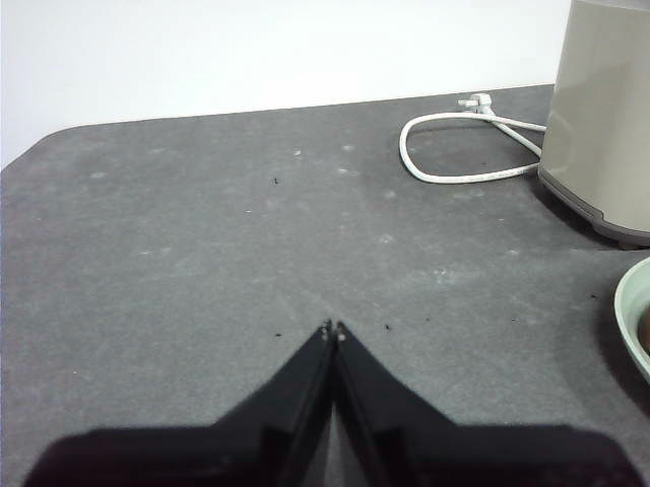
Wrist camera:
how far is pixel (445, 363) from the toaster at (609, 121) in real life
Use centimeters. roughly 21.6 centimetres
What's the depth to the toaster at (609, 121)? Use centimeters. roughly 33.5 centimetres
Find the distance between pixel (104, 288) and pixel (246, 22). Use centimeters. roughly 47.9 centimetres
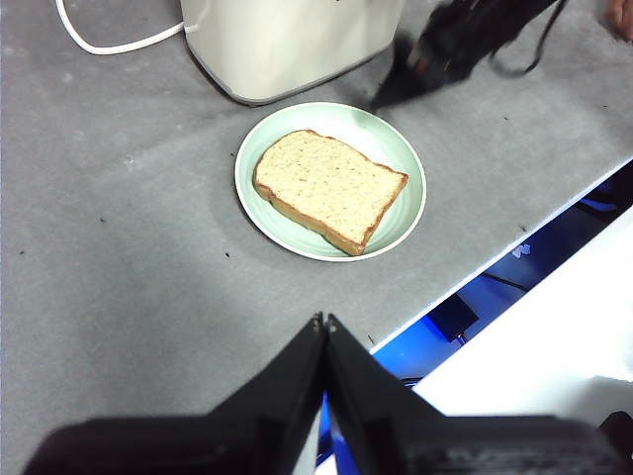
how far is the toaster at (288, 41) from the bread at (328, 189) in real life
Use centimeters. roughly 15.4 centimetres
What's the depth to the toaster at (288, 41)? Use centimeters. roughly 45.2 centimetres
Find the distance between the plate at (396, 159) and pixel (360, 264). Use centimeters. roughly 13.4 centimetres
